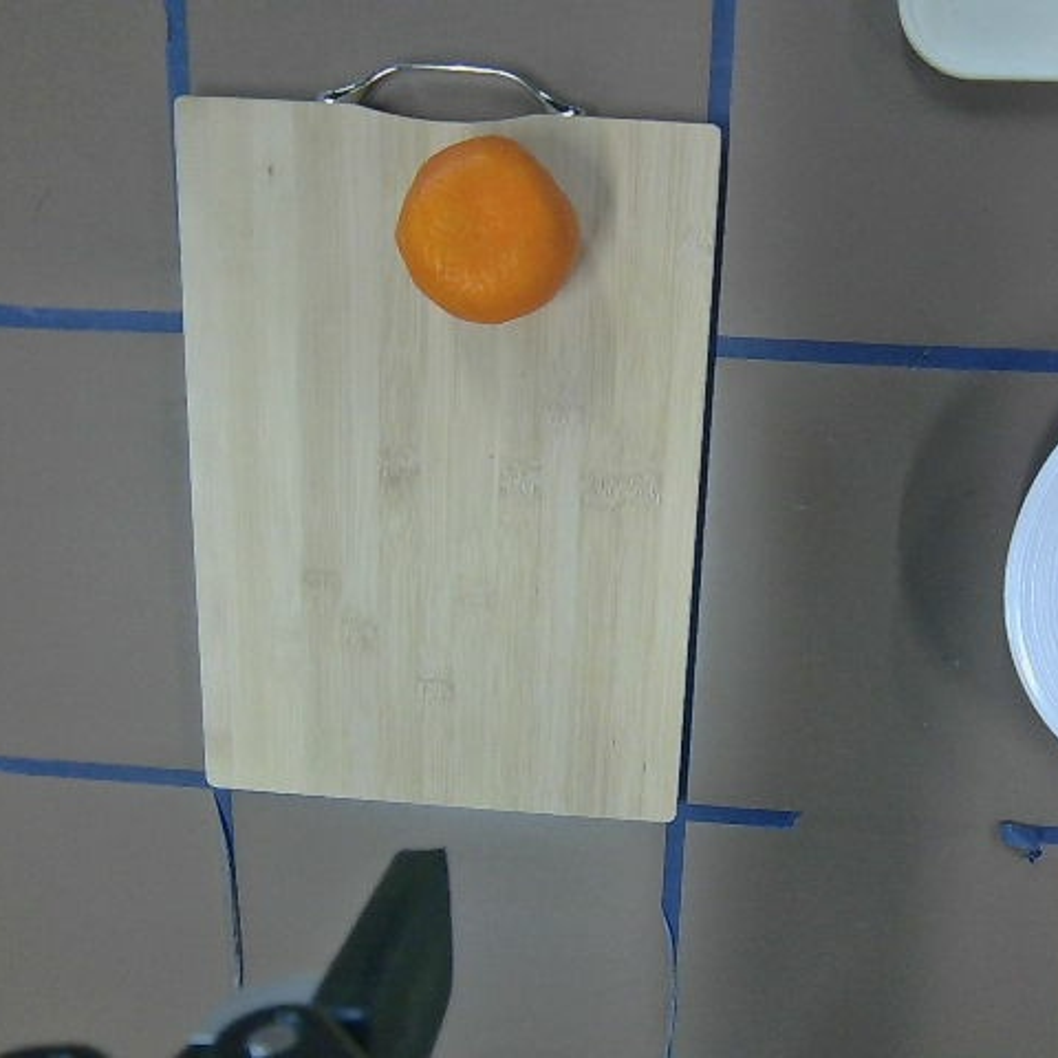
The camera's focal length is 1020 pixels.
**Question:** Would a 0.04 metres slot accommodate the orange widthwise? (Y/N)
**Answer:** N

